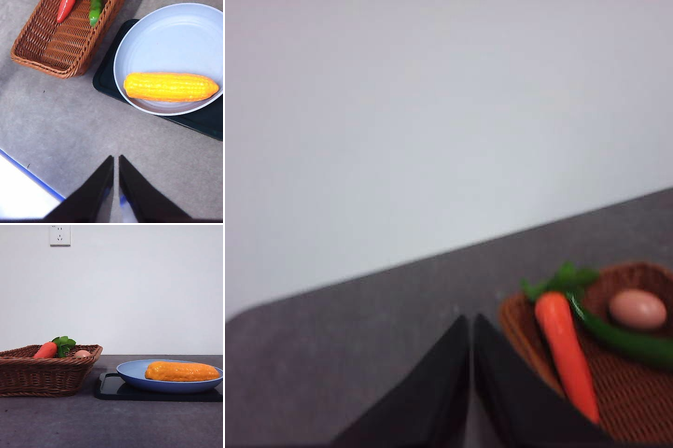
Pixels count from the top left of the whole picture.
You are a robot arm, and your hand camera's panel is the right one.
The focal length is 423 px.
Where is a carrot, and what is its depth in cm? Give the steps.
Pixel: (567, 351)
Edges: (554, 364), (583, 354)
Span in the image = sqrt((583 - 554)^2 + (364 - 354)^2) = 31 px
Physical span ≈ 2.9 cm
Depth = focal length * physical span / span in the image = 423 * 2.9 / 31 = 39.6 cm
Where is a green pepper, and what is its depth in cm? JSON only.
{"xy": [652, 347], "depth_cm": 40.4}
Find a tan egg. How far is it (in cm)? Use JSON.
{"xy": [637, 310], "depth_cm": 44.8}
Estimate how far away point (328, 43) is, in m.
0.637
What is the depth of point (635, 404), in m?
0.379
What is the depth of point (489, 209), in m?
0.785
